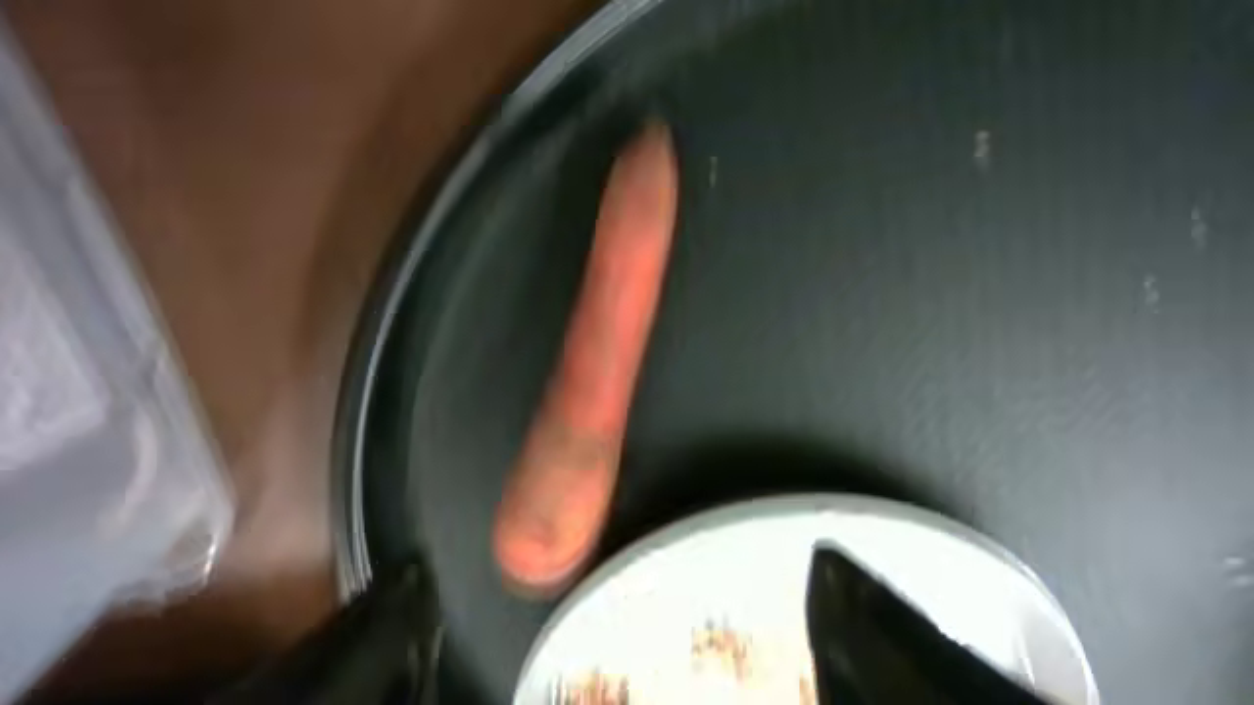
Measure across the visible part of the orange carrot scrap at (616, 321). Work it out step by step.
Actual size ≈ 13.0 cm
Opposite edges: (526, 591), (674, 151)
Size in pixels = √((674 − 526)² + (591 − 151)²) = 464 px
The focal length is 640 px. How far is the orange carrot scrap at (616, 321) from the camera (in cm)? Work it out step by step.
Depth = focal length × actual size / size in pixels = 640 × 13.0 / 464 = 17.9 cm
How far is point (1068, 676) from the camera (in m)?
0.199
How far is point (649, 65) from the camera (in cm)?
16.8
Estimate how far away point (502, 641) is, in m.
0.223
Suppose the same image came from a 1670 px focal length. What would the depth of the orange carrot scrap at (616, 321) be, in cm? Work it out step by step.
Depth = focal length × actual size / size in pixels = 1670 × 13.0 / 464 = 46.8 cm
